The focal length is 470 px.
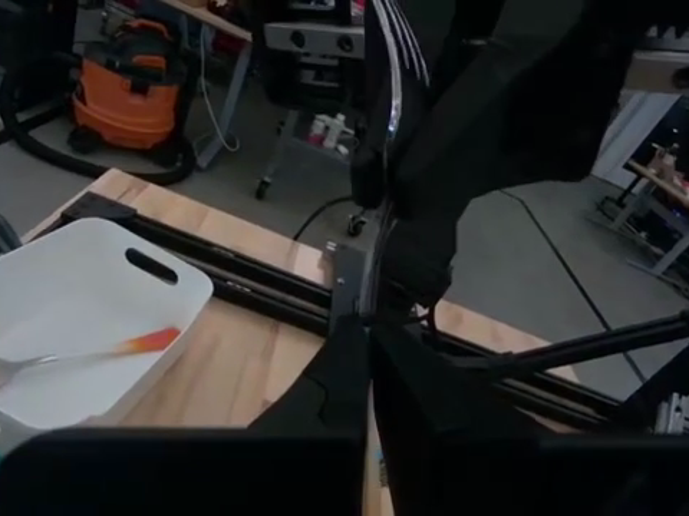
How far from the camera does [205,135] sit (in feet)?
9.107

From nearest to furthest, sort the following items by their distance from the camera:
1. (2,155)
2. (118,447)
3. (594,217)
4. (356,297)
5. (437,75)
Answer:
(118,447) < (437,75) < (356,297) < (2,155) < (594,217)

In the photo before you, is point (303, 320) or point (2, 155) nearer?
point (303, 320)

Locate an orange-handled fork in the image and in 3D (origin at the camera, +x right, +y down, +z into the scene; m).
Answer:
[56,360], at (-0.236, 0.084, 0.370)

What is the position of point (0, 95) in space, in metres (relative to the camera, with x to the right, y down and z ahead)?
(-1.656, -0.784, 2.176)

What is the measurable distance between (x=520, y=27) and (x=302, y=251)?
564mm

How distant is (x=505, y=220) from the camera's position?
12.643 feet

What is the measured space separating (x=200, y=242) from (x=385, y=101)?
1.601ft

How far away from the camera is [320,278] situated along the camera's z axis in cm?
62.4

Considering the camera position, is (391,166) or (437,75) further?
(437,75)

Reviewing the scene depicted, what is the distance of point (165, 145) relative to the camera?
2.427m

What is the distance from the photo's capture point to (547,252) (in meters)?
3.615

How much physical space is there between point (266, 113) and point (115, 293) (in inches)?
132.78

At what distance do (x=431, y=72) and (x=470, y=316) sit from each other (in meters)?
0.642

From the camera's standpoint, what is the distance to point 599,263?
3.958 metres

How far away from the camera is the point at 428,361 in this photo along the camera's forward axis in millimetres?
80

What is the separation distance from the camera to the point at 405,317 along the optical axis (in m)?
0.549

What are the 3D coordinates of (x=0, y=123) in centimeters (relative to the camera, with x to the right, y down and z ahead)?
(-159.2, -62.1, 209.1)
